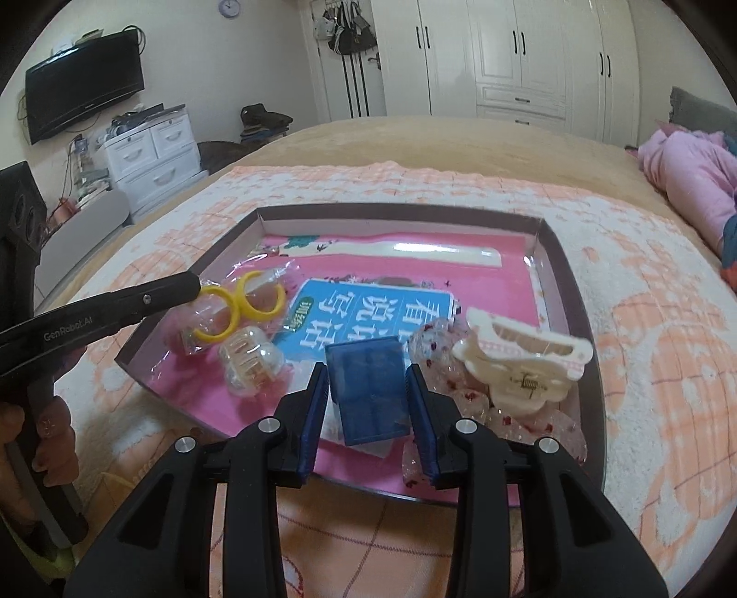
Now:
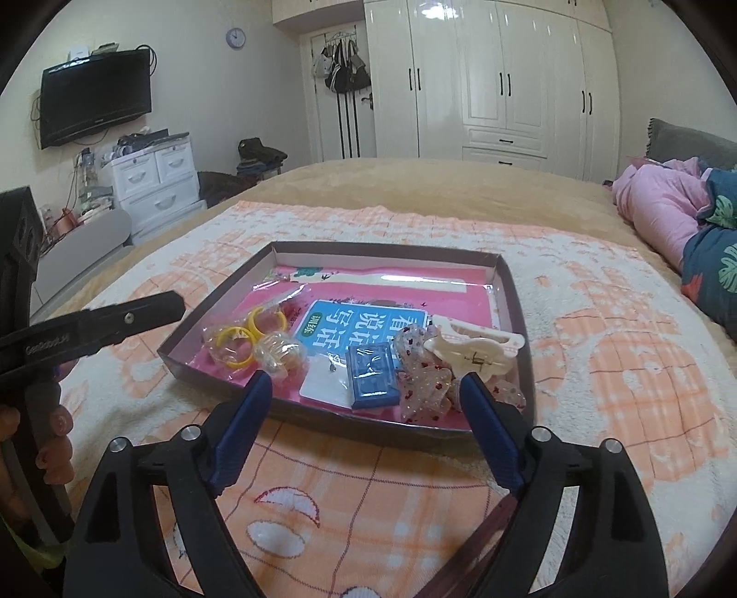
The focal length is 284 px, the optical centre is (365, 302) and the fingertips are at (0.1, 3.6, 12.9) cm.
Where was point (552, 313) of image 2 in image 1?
[607, 300]
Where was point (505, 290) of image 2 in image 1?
[552, 267]
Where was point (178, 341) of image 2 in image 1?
[140, 344]
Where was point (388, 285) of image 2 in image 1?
[401, 257]
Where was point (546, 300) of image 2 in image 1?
[597, 281]
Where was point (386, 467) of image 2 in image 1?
[391, 530]
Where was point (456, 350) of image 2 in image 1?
[497, 363]
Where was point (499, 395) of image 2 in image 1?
[554, 436]
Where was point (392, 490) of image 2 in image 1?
[398, 561]
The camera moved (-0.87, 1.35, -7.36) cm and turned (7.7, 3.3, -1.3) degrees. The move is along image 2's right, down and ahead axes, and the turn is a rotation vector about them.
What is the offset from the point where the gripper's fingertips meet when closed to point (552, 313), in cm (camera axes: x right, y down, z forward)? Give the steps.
Same point in image 1: (607, 300)
Lens distortion: too large to triangulate
Depth ≈ 25.6 cm
Right of the camera ≈ 20.1 cm
Down from the camera ≈ 1.2 cm
From the fingertips = (right, down, depth) − fingertips = (20.1, 1.2, 25.6) − (0.1, 3.6, 12.9) = (20.0, -2.4, 12.7) cm
Between the fingers? no
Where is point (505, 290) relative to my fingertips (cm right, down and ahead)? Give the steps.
Same point in image 1: (552, 267)
Lens distortion: too large to triangulate
Depth ≈ 26.5 cm
Right of the camera ≈ 14.2 cm
Down from the camera ≈ -1.2 cm
From the fingertips = (right, down, depth) − fingertips = (14.2, -1.2, 26.5) − (0.1, 3.6, 12.9) = (14.1, -4.8, 13.6) cm
Between the fingers? no
